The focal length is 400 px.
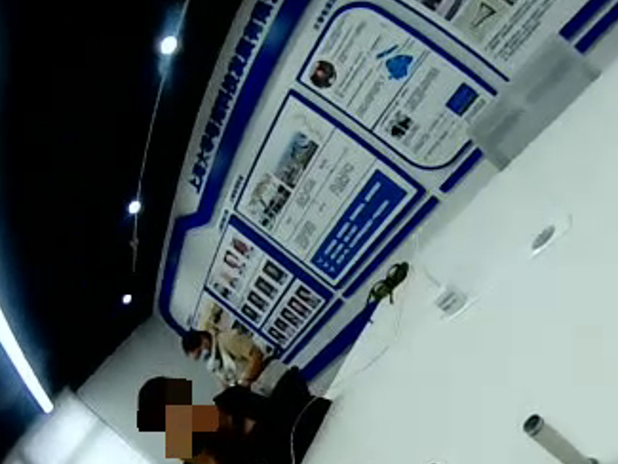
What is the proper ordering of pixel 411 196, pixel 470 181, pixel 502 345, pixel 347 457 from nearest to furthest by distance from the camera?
1. pixel 502 345
2. pixel 347 457
3. pixel 470 181
4. pixel 411 196

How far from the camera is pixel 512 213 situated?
0.649 meters

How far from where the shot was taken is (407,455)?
35.9 cm

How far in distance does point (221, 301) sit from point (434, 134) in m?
2.780

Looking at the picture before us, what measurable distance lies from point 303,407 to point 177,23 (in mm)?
2704

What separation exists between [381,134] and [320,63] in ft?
1.895

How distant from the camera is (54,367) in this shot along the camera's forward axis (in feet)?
12.565

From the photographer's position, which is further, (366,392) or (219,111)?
(219,111)

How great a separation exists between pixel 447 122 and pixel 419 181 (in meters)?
0.433

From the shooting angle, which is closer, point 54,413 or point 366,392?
point 366,392

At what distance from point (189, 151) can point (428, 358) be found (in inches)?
119.90

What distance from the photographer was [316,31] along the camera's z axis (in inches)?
86.69

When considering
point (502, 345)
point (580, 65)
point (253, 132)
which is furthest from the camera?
point (253, 132)

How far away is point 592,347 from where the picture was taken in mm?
227

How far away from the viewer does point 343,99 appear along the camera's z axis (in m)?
2.359

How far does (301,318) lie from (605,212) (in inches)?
132.81

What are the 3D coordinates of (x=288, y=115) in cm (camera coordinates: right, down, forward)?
(-15.3, -78.3, 259.3)

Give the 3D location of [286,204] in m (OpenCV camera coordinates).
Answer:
(-0.172, -0.208, 2.987)

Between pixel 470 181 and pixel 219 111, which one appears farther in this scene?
pixel 219 111

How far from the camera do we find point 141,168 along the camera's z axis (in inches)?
134.56

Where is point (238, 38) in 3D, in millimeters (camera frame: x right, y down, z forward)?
(-505, -1320, 2468)

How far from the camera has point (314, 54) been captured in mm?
2282

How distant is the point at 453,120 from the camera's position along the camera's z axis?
6.875ft
